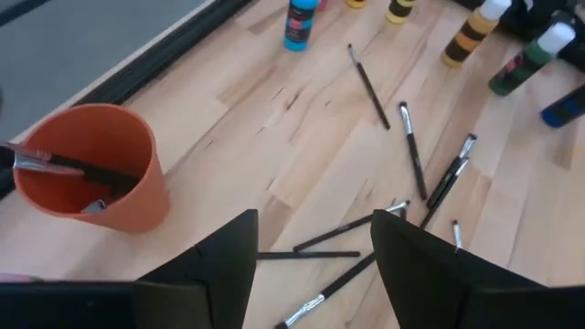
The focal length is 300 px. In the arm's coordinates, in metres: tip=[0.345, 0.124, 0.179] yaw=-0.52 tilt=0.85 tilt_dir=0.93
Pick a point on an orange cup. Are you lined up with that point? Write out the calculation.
Orange cup: at (89, 169)
Spot straight below the gripper: (280, 282)
Offset right in the picture ≈ -0.150 m
Offset up in the picture ≈ 0.066 m
Picture right, in the arm's axes = (cos(yaw), sin(yaw)) = (cos(-0.52), sin(-0.52)) = (0.868, -0.497)
Picture up, in the arm's axes = (-sin(yaw), cos(yaw)) = (0.497, 0.868)
Move = offset right * picture right + offset up * picture up = -0.150 * (0.868, -0.497) + 0.066 * (0.497, 0.868) = (-0.097, 0.132) m
New position = tip + move = (0.345, 0.124) + (-0.097, 0.132) = (0.248, 0.256) m
Distance to move = sqrt((-0.097)^2 + 0.132^2) = 0.164 m
Lined up (within 0.02 m)? 0.164 >= 0.02, so no
